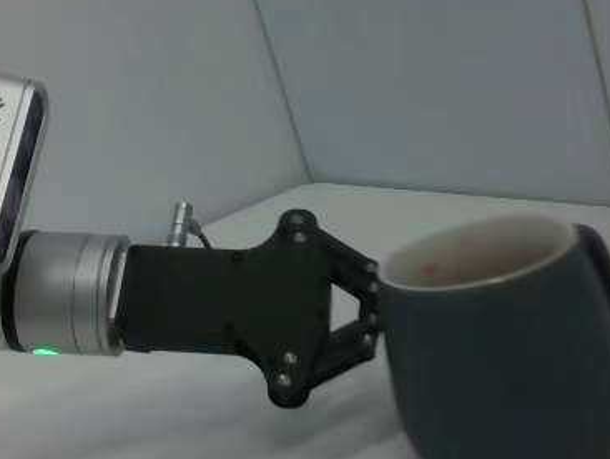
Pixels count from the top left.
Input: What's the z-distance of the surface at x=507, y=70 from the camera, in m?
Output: ~0.700 m
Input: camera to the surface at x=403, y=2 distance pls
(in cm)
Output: ~76.1 cm
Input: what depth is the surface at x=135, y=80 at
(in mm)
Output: ~890 mm
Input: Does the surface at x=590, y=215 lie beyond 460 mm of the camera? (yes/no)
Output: yes
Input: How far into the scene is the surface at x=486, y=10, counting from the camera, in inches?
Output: ~27.3 in
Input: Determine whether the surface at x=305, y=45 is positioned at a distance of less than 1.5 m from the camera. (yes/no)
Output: yes
